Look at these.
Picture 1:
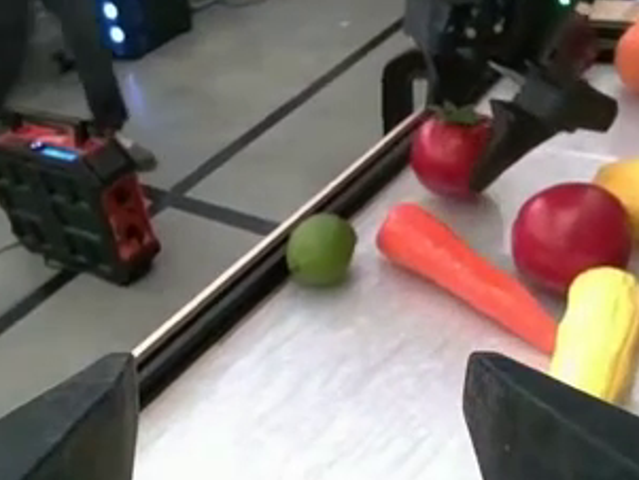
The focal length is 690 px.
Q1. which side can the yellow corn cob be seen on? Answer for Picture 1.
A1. right

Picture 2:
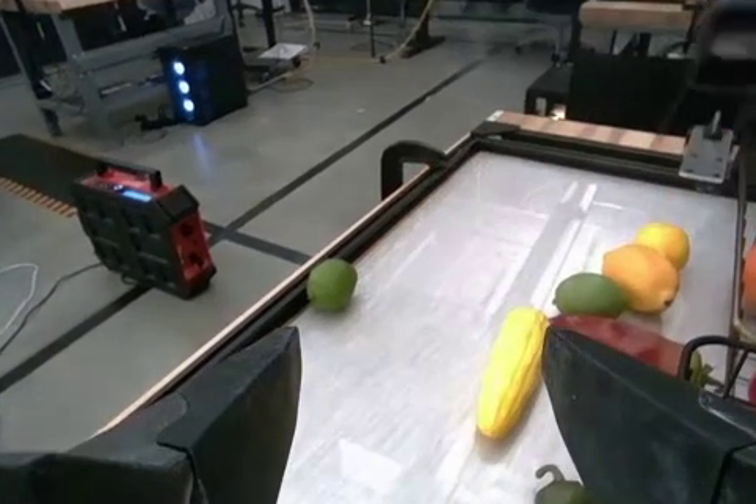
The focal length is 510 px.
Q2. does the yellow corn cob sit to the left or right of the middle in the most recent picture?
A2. right

